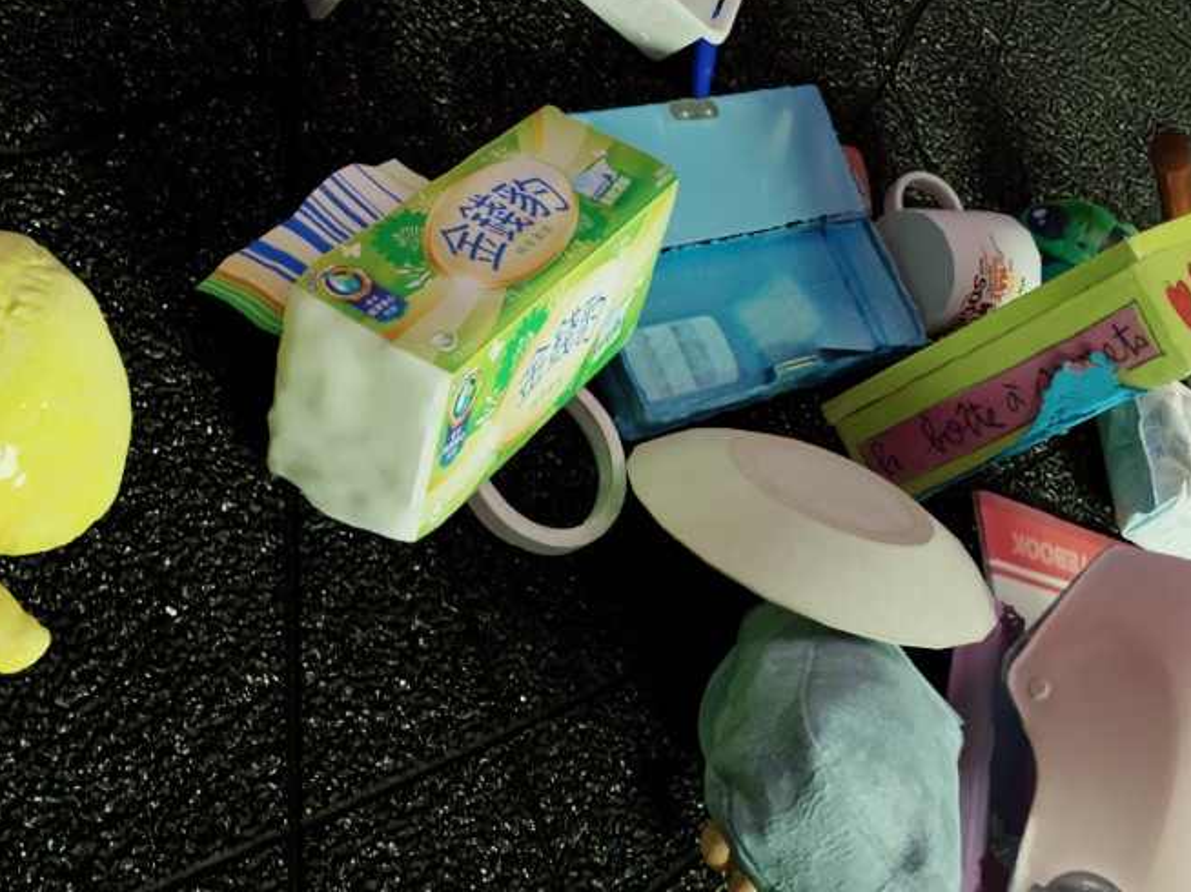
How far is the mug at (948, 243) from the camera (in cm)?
102.5
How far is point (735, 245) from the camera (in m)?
0.90
